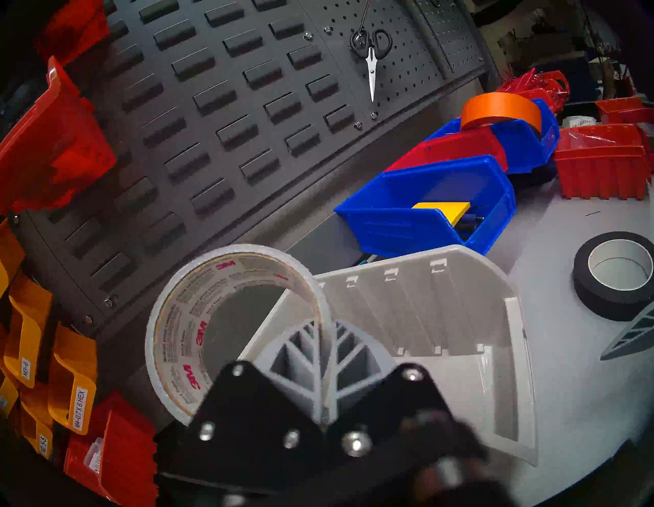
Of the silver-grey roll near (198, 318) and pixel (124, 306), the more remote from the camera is pixel (124, 306).
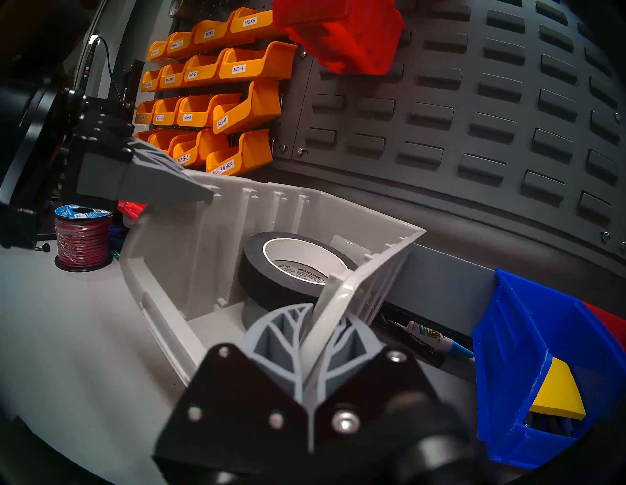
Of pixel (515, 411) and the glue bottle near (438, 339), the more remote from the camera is the glue bottle near (438, 339).
